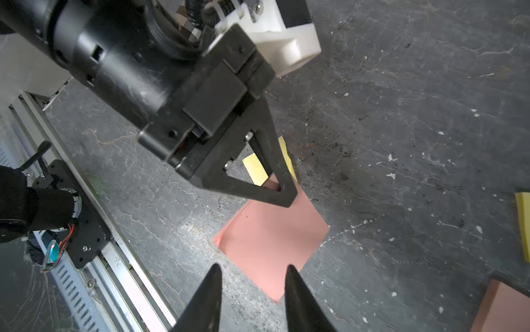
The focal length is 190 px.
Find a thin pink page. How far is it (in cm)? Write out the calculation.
Pixel: (271, 236)
Opposite edges: (243, 271), (311, 202)
Size in the image = √((311 − 243)² + (271 − 202)²) = 97 px
Real size ≈ 7.3 cm
Depth = focal length × real size / size in the image = 190 × 7.3 / 97 = 14.3 cm
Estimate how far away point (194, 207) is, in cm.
30.4
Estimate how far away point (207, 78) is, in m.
0.077
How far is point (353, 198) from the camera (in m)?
0.267
